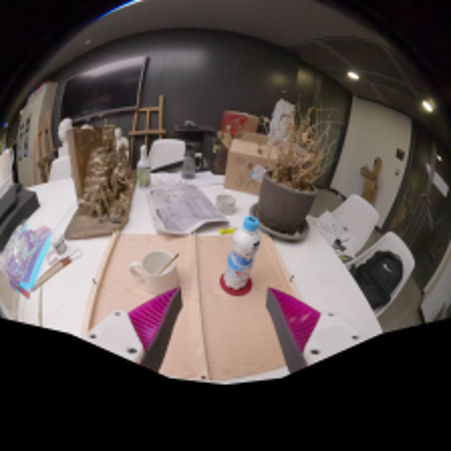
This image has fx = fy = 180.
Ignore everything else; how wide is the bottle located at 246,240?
Around 5.3 cm across.

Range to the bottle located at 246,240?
The depth is 35.8 cm.

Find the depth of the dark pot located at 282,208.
Approximately 60.4 cm.

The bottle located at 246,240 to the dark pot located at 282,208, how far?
Somewhere around 30.7 cm.

